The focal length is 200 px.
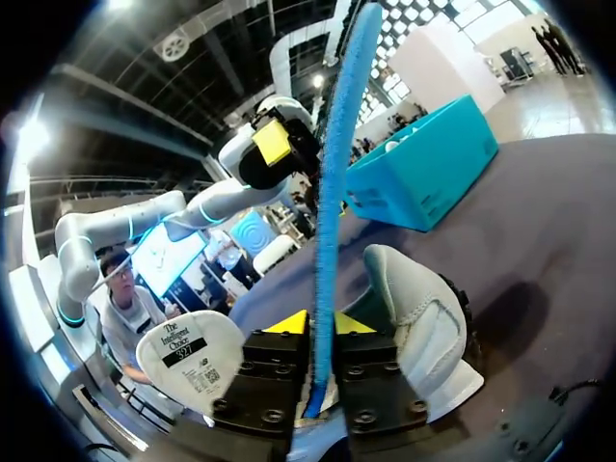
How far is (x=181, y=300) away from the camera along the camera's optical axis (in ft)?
7.78

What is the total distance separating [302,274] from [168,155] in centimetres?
654.2

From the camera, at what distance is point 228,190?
1.558 ft

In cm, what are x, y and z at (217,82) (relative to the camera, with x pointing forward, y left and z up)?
(398.5, 250.9, 399.6)

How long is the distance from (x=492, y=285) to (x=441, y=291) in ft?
0.35

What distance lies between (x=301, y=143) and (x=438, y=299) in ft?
0.74

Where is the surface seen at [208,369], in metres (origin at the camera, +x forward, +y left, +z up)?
(0.108, 0.073, -0.098)

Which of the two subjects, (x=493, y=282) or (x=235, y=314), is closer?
(x=493, y=282)

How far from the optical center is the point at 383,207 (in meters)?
0.38

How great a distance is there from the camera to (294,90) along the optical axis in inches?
238.78

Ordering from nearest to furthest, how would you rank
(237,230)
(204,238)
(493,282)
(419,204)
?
(493,282), (419,204), (204,238), (237,230)

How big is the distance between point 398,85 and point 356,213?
7183mm

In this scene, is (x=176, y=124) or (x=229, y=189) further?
(x=176, y=124)

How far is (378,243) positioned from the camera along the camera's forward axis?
37.7cm

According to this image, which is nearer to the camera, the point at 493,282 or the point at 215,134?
the point at 493,282

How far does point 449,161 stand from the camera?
0.26 m

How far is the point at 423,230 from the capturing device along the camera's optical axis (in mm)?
286

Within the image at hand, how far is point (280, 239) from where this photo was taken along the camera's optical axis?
6.120 feet

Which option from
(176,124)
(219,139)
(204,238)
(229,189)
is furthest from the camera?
(219,139)

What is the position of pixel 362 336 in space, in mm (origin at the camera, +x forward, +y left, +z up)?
(79, -24, -47)

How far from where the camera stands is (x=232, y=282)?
3662mm

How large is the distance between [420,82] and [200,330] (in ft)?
21.58

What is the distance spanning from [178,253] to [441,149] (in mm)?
2269
